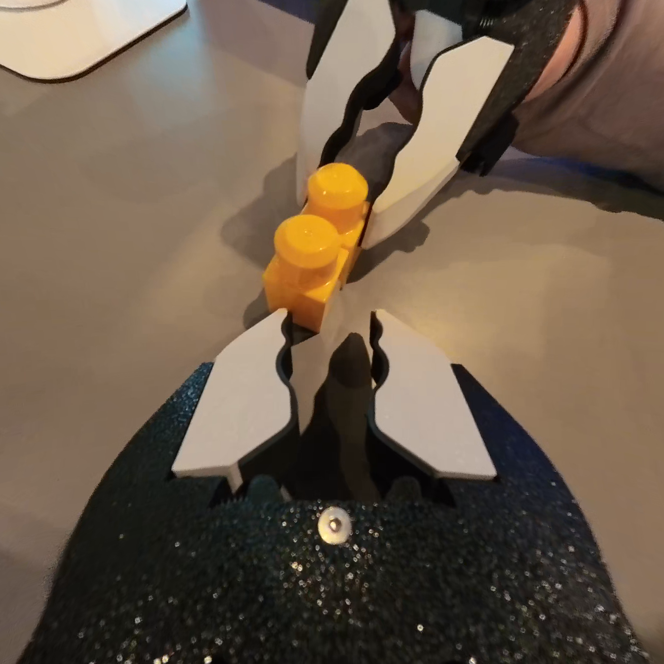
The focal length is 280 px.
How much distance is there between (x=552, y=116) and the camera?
0.588 feet

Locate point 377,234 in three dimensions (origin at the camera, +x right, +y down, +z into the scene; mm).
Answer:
(24, -50, 143)

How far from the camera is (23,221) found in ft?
0.53

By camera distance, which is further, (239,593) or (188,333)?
(188,333)

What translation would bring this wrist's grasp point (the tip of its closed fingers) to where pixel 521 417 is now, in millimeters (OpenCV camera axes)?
(104, 56, 9)

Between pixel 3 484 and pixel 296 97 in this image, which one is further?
pixel 296 97

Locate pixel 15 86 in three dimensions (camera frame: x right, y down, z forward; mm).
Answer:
(-227, -176, 200)

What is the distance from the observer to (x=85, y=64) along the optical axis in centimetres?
21.1

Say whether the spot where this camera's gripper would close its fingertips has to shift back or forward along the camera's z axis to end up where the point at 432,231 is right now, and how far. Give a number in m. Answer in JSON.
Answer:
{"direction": "forward", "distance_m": 0.049}

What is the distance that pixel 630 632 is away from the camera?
42 mm

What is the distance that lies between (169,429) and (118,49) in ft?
1.06

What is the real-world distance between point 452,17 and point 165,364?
0.673 ft

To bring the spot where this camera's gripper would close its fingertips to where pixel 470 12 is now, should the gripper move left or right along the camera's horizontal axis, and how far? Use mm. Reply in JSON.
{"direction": "right", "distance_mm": 55}

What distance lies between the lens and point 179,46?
236 mm

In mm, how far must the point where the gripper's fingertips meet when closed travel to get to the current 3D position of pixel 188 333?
78

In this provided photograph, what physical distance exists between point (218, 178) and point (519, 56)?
0.17 metres

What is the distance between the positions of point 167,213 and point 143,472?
16.8 cm

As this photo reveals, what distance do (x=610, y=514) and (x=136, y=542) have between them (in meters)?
0.20

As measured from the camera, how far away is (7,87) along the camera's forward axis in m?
0.20

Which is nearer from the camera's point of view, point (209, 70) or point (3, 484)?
point (3, 484)

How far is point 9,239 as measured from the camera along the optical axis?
6.22 inches

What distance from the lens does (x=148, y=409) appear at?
0.14 metres

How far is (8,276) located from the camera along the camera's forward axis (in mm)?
151

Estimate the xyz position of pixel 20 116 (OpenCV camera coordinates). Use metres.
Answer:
(-0.213, -0.148, 0.191)

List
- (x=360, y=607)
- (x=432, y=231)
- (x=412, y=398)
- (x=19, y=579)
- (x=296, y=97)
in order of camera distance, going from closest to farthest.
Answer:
1. (x=360, y=607)
2. (x=412, y=398)
3. (x=19, y=579)
4. (x=432, y=231)
5. (x=296, y=97)

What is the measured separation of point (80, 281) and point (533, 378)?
26.1 cm

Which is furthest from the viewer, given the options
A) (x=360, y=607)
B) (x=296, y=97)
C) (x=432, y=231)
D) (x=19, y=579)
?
(x=296, y=97)
